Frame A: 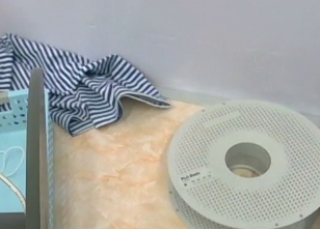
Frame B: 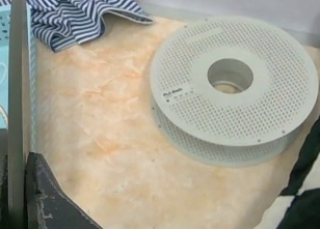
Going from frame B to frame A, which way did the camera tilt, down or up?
Up.

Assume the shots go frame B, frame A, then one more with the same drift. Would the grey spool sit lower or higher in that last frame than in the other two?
Lower.

